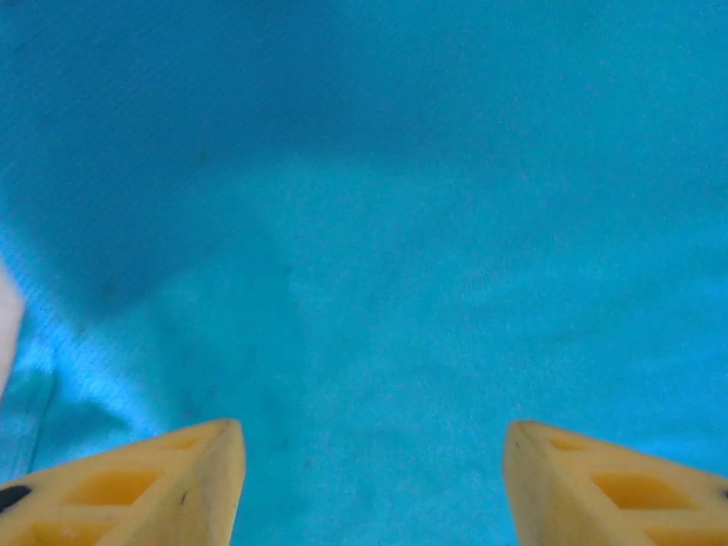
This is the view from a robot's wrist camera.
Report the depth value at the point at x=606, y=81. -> 14.7 centimeters
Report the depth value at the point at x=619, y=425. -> 18.3 centimeters
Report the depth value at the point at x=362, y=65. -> 13.5 centimeters
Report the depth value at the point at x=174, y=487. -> 6.5 centimeters
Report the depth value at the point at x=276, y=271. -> 14.9 centimeters
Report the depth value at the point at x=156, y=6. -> 12.4 centimeters
